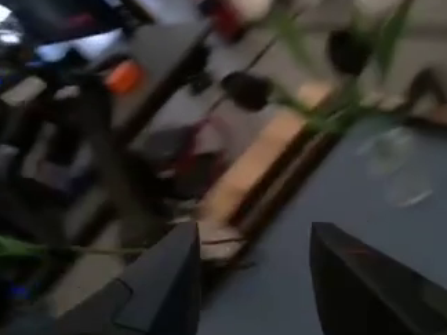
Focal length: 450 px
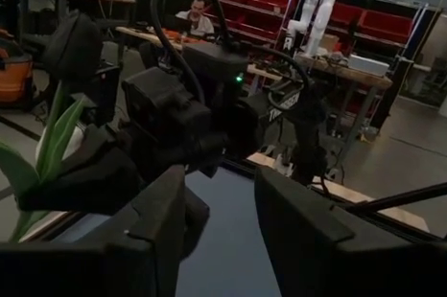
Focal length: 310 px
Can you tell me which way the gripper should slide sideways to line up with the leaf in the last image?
left
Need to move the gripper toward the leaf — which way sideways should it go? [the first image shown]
right
